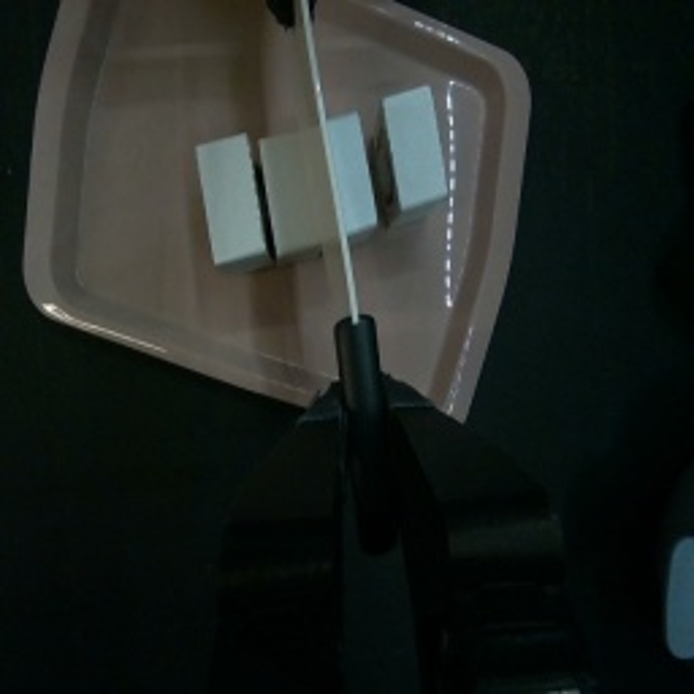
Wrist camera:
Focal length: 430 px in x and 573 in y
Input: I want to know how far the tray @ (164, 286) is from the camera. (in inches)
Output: Its depth is about 9 inches.
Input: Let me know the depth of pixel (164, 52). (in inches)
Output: Estimated at 9 inches.
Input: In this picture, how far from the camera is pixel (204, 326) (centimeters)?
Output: Roughly 23 centimeters from the viewpoint.
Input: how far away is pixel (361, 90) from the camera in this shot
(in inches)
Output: 9 inches, roughly.
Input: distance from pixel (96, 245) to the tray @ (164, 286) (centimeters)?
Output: It comes to 4 centimeters.
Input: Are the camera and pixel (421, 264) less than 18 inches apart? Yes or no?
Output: Yes
